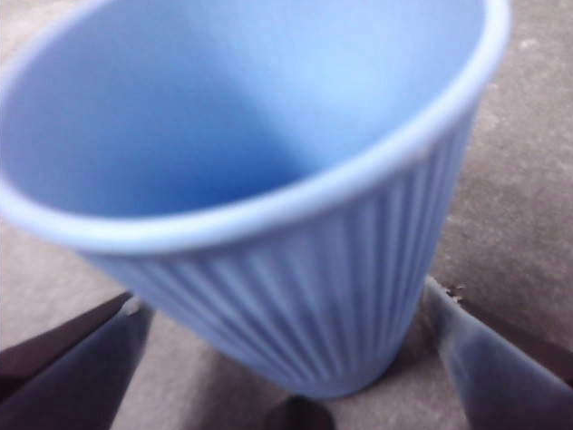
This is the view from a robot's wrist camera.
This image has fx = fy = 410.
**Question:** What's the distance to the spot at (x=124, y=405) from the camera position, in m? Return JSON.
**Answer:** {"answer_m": 0.083}

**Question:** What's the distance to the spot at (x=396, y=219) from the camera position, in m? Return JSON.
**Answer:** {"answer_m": 0.051}

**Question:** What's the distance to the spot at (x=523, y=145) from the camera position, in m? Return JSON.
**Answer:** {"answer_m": 0.173}

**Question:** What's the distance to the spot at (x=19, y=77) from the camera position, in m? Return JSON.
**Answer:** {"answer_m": 0.071}

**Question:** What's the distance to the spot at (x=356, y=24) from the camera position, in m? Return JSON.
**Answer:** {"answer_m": 0.095}

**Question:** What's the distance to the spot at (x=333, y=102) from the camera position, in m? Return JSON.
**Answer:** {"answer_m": 0.115}

